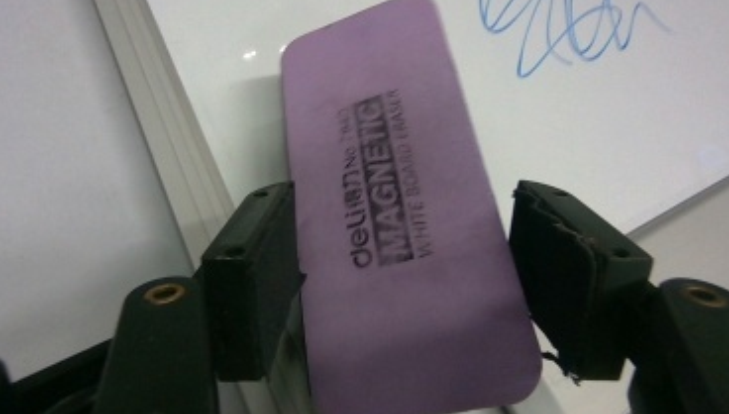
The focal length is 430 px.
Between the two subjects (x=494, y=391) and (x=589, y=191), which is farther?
(x=589, y=191)

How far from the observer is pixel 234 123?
15.0 cm

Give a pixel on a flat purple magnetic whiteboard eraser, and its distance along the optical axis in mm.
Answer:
(401, 208), 90 mm

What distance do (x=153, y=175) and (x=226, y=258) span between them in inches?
3.32

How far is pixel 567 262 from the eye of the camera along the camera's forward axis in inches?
2.95

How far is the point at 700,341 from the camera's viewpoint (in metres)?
0.06

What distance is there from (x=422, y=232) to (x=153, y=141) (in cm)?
9.7

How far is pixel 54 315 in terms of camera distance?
11.5 cm

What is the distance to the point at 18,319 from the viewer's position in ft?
0.37

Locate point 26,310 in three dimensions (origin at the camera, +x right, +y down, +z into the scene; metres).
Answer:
(-0.090, 0.027, 0.114)

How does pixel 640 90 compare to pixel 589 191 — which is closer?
pixel 589 191

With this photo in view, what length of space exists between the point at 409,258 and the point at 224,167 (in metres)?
0.08

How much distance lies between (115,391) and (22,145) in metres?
0.12

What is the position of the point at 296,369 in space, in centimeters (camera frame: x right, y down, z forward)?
(-1.6, 3.9, 10.4)

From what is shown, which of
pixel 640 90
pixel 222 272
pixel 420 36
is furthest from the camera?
pixel 640 90

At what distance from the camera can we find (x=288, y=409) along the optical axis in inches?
4.16

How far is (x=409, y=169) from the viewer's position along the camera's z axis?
9.2cm

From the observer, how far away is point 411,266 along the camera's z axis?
0.280ft
